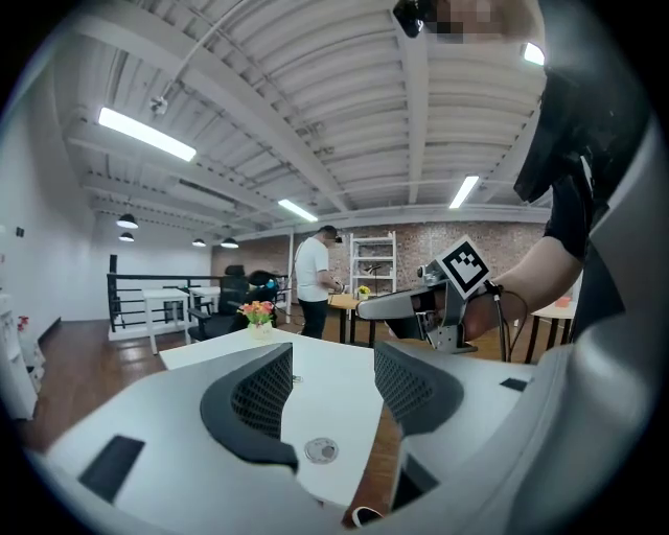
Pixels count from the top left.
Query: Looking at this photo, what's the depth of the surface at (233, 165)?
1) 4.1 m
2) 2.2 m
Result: 2) 2.2 m
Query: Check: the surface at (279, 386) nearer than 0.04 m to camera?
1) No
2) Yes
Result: 1) No
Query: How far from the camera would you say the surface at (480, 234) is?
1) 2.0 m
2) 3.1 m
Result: 2) 3.1 m
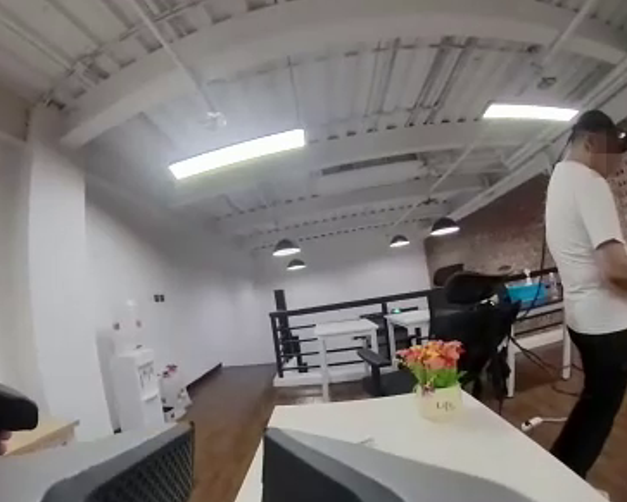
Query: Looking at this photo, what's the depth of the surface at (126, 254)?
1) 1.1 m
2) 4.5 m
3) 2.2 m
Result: 3) 2.2 m
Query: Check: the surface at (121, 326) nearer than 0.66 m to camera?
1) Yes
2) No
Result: 2) No
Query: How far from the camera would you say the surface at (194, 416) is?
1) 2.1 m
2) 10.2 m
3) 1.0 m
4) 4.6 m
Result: 1) 2.1 m
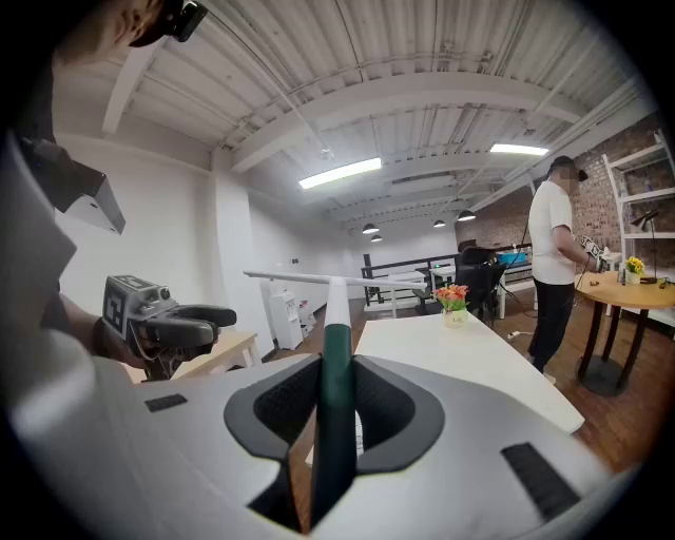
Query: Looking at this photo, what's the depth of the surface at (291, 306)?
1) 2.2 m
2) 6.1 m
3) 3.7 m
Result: 1) 2.2 m
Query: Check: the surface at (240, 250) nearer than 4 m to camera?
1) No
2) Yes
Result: 2) Yes
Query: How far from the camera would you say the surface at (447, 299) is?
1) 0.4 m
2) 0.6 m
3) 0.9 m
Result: 2) 0.6 m
